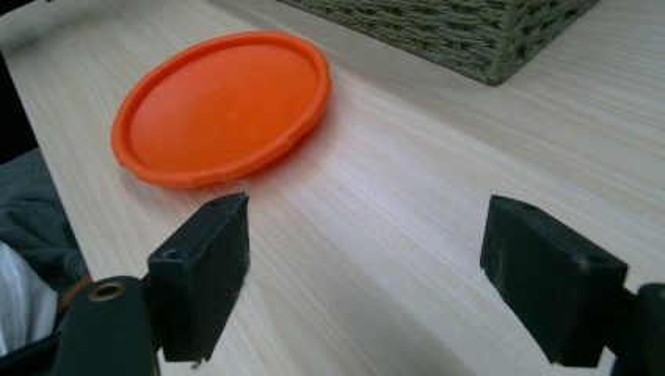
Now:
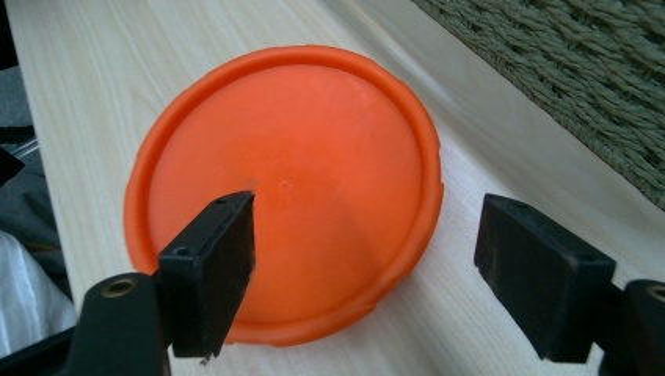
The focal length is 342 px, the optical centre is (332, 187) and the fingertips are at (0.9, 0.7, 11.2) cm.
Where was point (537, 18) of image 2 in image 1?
out of view
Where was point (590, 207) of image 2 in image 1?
[430, 86]
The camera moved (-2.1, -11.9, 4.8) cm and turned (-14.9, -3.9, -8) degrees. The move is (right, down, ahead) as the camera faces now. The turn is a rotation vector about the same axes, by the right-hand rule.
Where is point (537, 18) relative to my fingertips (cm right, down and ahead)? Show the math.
Same point in image 1: out of view, so can't triangulate
Estimated depth ≈ 14.4 cm
Right of the camera = (x - centre x) * depth / focal length = (537 - 332) * 14.4 / 342 = 8.6 cm
Down from the camera = (y - centre y) * depth / focal length = (18 - 187) * 14.4 / 342 = -7.1 cm
Offset = (right, down, depth) - fingertips = (8.6, -7.1, 14.4) - (0.9, 0.7, 11.2) = (7.7, -7.8, 3.2) cm
Would closing now pinch that exact spot? no
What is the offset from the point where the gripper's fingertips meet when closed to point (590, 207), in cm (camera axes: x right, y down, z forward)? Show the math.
Same point in image 1: (430, 86)
Lens distortion: small
Corrected for the turn = (430, 86) rotated by (14.9, 3.9, 8) degrees = (491, -6)
Disparity in y = -6 - 207 = -213 px
Pixels from centre = -6 - 187 = -193 px
Depth = (focal length * move down - pixels from centre * move ahead) / disparity = (342 * (-11.9) - (-193) * 4.8) / (-213) = (-4069.8 - (-926.4)) / (-213) = -3143.4 / (-213) = 14.8 cm
Right of the camera = (x - centre x) * depth / focal length = (590 - 332) * 14.8 / 342 = 11.2 cm
Down from the camera = (y - centre y) * depth / focal length = (207 - 187) * 14.8 / 342 = 0.9 cm
Offset = (right, down, depth) - fingertips = (11.2, 0.9, 14.8) - (0.9, 0.7, 11.2) = (10.3, 0.2, 3.6) cm
Would closing now pinch that exact spot? no
